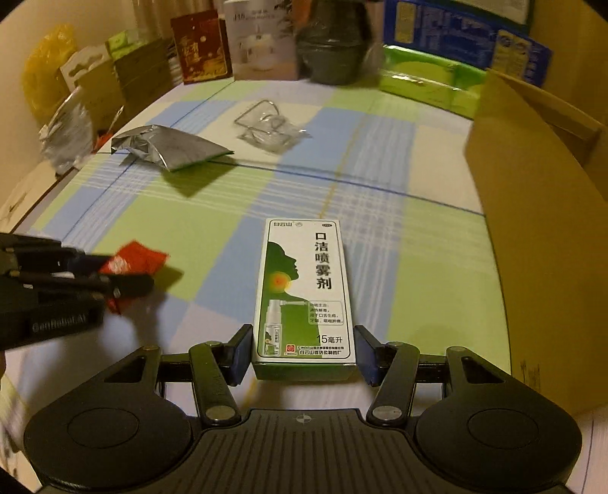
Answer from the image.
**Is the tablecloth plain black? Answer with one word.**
No

**Pixel 509,339 further away than pixel 348,49? Return a boolean.**
False

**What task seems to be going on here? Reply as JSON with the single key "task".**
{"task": "picking up items from a table, possibly to pack them into the cardboard box"}

**Distance of pixel 352,295 from camera < 19 inches? Return a boolean.**
True

**How far does the spot at 437,266 lie from the point of view of this shot? Use a full sentence.**
The distance between the lens and the spot at 437,266 is 8.7 inches.

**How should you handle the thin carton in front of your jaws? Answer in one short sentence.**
Grip it gently by its sides so the cardboard isn't crushed.

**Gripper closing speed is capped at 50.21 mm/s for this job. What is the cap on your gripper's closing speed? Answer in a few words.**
50.21 mm/s

**Looking at this photo, what's the depth of pixel 466,324? Use a full sentence.**
Judging by eye, pixel 466,324 is 7.5 inches from the camera.

